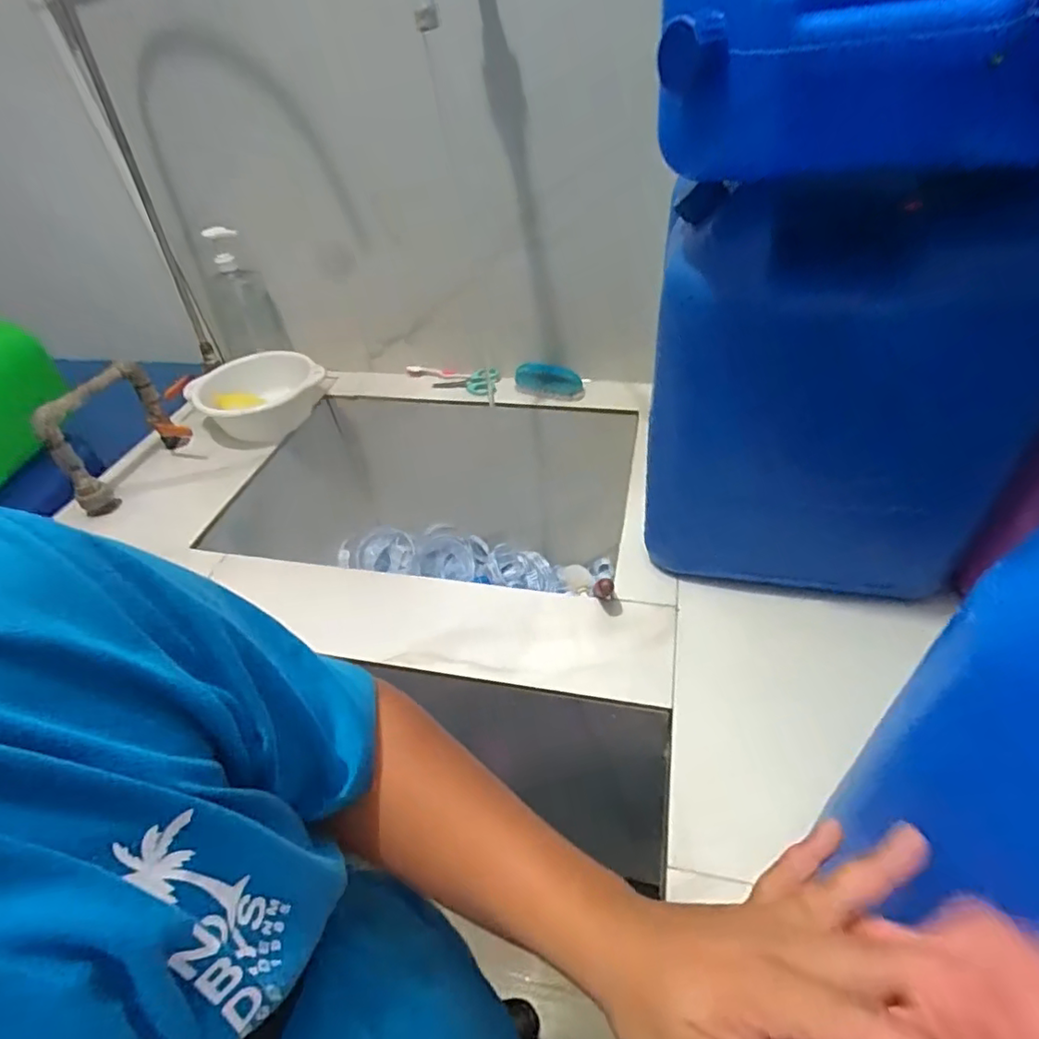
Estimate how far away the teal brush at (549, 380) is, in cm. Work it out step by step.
Opposite edges: (514, 376), (583, 385)
True span across the view ≈ 12.3 cm
Span in pixels = sqrt((583 - 514)^2 + (385 - 376)^2) = 70 px
Focal length ≈ 590 px
Depth = focal length * true span / span in pixels = 590 * 12.3 / 70 = 103.7 cm
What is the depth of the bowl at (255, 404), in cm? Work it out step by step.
Opposite edges: (184, 390), (325, 390)
True span across the view ≈ 25.3 cm
Span in pixels = 325 - 184 = 141 px
Depth = focal length * true span / span in pixels = 590 * 25.3 / 141 = 105.9 cm
